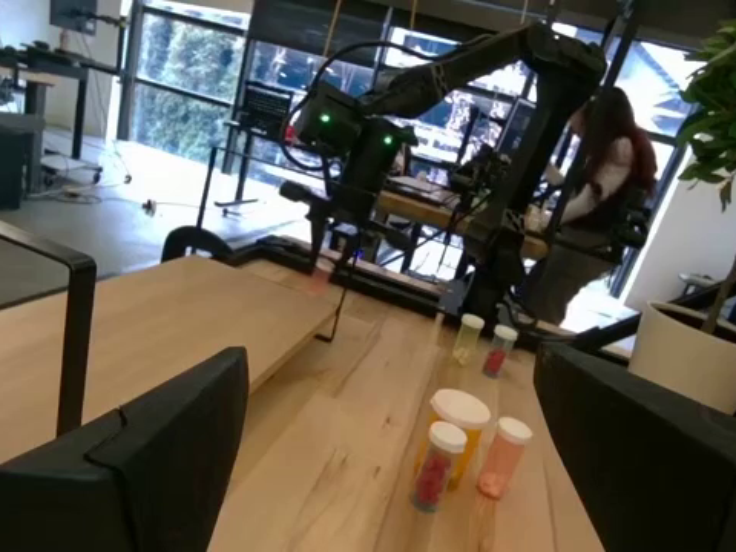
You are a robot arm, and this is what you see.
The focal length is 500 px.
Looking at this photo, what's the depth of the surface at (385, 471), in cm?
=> 39.1cm
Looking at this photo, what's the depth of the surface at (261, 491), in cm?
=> 33.2cm
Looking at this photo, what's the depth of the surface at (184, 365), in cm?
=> 37.0cm
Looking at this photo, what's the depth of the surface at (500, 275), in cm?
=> 74.0cm
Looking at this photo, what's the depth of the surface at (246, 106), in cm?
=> 360.7cm
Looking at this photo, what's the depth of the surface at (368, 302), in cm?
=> 75.0cm
